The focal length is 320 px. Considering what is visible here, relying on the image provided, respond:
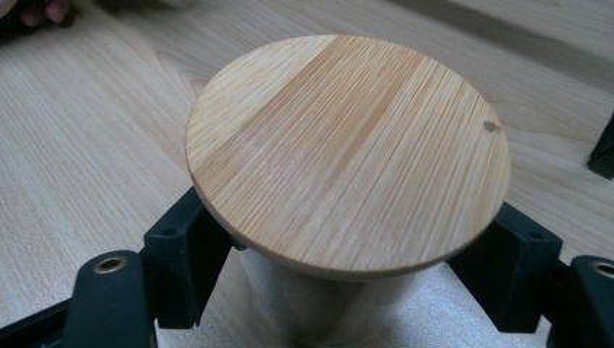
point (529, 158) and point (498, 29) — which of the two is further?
point (498, 29)

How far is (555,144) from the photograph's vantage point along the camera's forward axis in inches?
5.91

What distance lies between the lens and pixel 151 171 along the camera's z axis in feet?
0.437

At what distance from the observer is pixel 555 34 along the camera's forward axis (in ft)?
0.694

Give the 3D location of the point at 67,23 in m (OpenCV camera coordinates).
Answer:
(-0.153, -0.096, 0.200)

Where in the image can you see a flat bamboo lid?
(348,150)

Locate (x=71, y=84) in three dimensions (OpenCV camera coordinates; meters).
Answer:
(-0.124, -0.047, 0.165)

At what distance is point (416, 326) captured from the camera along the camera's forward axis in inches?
3.99

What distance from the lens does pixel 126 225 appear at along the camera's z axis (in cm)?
11.8

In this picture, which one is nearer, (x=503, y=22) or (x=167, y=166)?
(x=167, y=166)

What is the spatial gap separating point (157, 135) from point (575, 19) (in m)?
0.288

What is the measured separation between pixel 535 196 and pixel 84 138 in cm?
20.0

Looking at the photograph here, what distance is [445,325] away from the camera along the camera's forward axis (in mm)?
102

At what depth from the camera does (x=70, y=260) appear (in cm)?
11.0

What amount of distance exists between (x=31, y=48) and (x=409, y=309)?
0.242m

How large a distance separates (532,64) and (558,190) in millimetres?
96

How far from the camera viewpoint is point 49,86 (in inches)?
6.46

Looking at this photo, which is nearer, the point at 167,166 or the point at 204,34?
the point at 167,166
